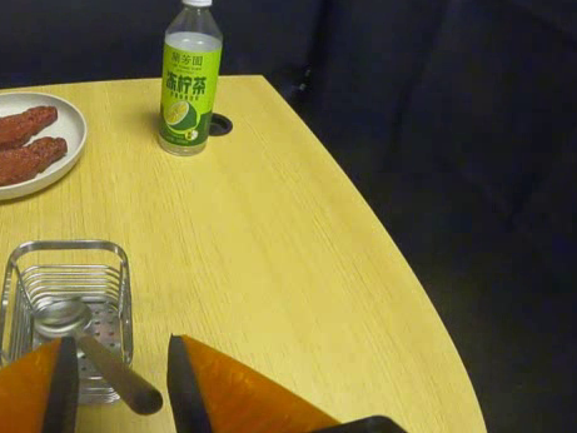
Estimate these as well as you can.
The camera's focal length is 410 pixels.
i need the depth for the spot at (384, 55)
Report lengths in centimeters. The camera is 75.9 centimeters from the spot at (384, 55).
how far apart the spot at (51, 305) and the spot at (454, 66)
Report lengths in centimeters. They're about 74.7 centimeters apart.
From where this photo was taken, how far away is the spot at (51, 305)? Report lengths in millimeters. 232 millimeters.
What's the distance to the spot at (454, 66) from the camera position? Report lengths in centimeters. I'd say 67.3 centimeters.
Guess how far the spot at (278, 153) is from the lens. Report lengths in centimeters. Approximately 49.5 centimeters.
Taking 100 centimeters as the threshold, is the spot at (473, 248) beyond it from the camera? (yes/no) No
